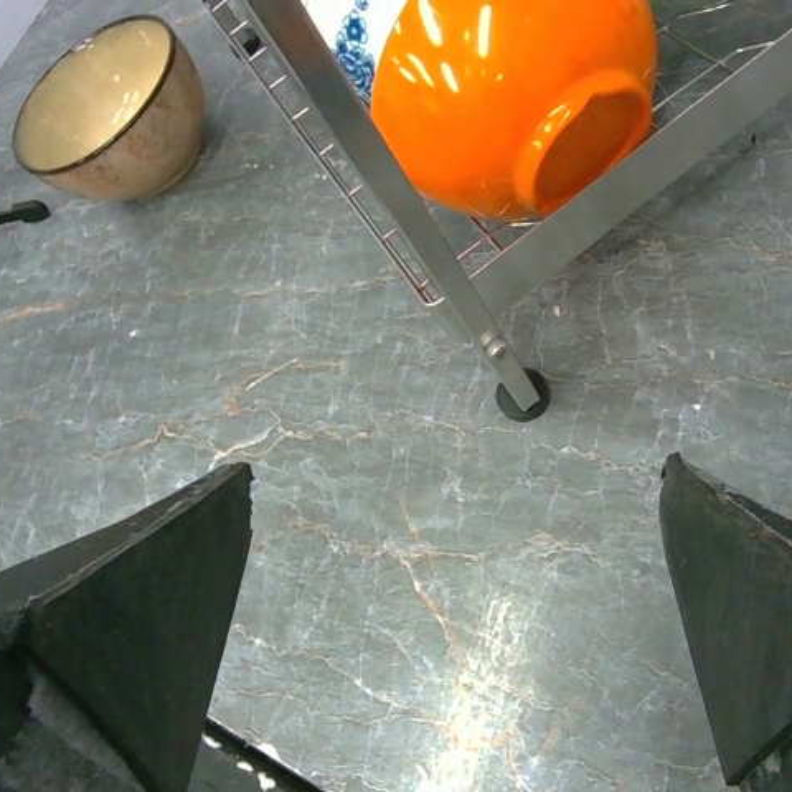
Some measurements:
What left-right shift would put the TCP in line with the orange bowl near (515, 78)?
right: 19 mm
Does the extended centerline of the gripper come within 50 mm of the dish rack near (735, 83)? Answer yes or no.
no
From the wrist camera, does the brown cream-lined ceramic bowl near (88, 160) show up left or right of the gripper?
left
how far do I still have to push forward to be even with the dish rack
169 mm
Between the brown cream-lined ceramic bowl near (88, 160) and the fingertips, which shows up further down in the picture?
the fingertips
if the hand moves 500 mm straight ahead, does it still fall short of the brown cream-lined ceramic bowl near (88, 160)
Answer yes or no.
no
